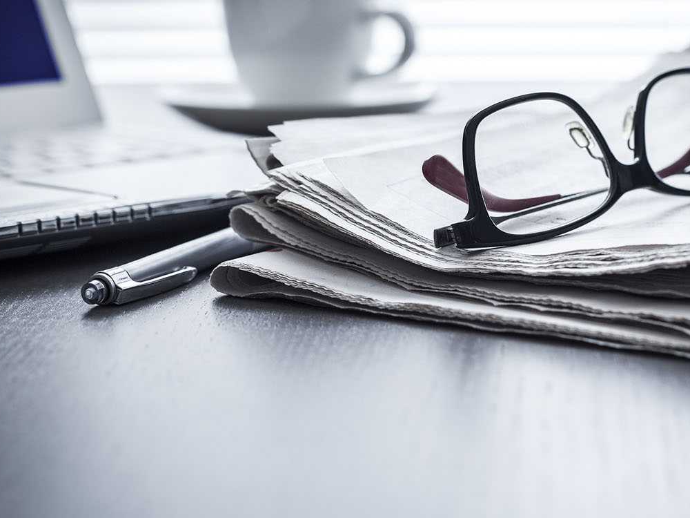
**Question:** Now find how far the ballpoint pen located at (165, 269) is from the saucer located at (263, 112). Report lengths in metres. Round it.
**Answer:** Just about 0.24 m.

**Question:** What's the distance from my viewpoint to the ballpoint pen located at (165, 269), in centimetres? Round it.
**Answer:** It's about 37 cm away.

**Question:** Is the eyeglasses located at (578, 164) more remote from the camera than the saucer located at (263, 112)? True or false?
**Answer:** false

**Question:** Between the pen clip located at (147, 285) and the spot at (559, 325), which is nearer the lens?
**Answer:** It looks like the spot at (559, 325) is nearer.

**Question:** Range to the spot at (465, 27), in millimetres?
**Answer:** 829 mm from the camera.

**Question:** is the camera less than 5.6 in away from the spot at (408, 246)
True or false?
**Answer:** false

